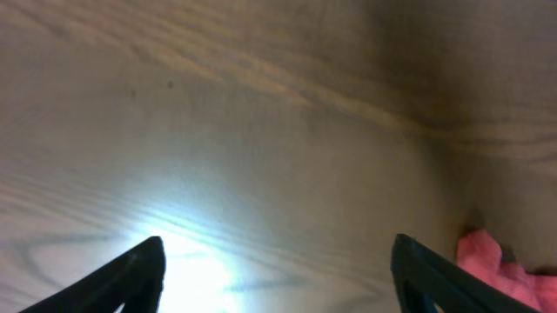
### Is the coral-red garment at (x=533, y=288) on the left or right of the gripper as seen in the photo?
That's right.

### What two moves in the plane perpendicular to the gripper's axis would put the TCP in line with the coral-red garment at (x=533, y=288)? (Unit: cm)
Move the gripper 28.0 centimetres right and 18.8 centimetres down.

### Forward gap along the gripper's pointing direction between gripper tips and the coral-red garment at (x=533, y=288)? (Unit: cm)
Roughly 14.9 centimetres.

